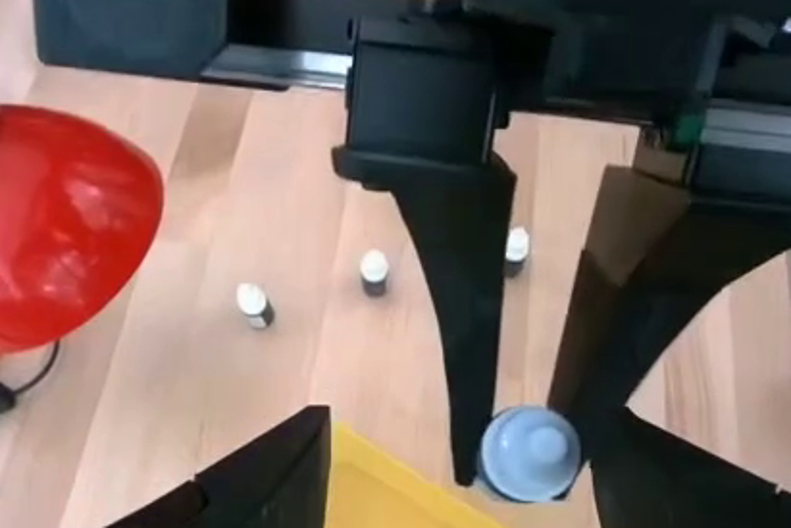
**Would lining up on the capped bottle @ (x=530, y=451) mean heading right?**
Yes.

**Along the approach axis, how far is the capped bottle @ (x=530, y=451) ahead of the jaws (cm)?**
Approximately 0.6 centimetres.

